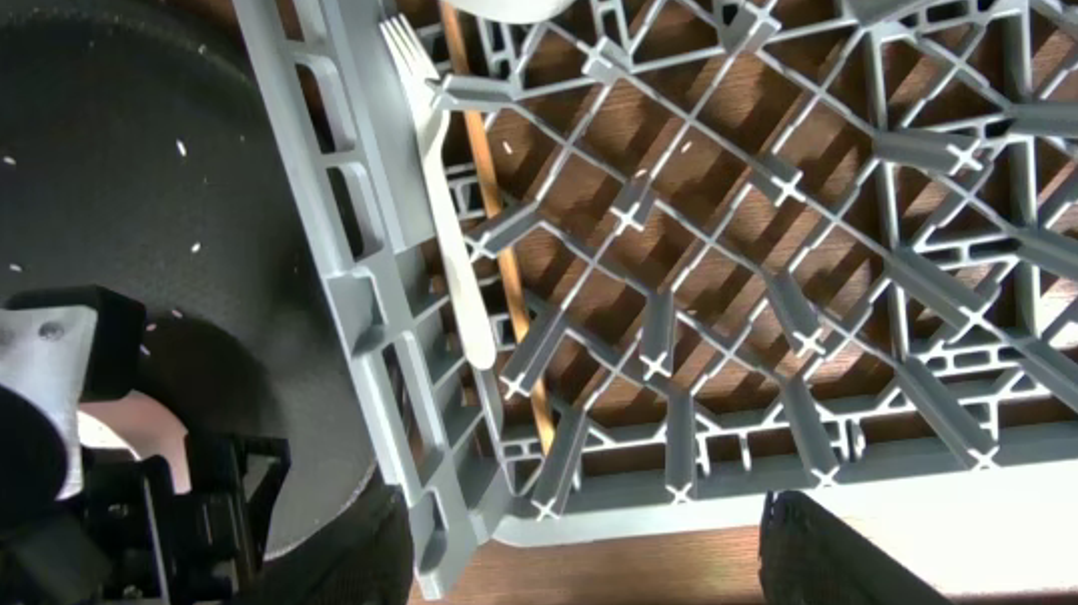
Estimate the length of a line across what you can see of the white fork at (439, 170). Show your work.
Real size ≈ 16.1 cm
Edge pixels: (400, 16), (490, 367)
Size in pixels = √((490 − 400)² + (367 − 16)²) = 362 px
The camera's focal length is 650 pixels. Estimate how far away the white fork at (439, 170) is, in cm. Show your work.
Distance = focal length × real size ÷ size in pixels = 650 × 16.1 ÷ 362 = 28.9 cm
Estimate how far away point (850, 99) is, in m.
0.277
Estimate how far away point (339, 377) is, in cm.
35.1
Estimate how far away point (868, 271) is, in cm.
29.9
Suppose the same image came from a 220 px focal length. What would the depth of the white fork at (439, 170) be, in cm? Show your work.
Distance = focal length × real size ÷ size in pixels = 220 × 16.1 ÷ 362 = 9.8 cm
